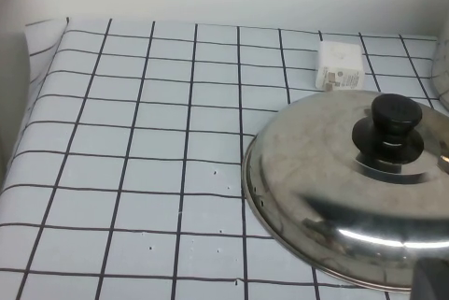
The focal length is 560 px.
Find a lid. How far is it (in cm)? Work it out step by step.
Location: (368, 183)
Edges: (344, 278), (414, 102)
Apparent size = √((414 − 344)² + (278 − 102)²) = 189 px
Physical size ≈ 14.1 cm
Distance = focal length × physical size ÷ apparent size = 560 × 14.1 ÷ 189 = 41.8 cm
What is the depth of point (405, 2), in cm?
67.2
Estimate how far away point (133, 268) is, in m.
0.372
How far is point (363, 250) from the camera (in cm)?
37.3
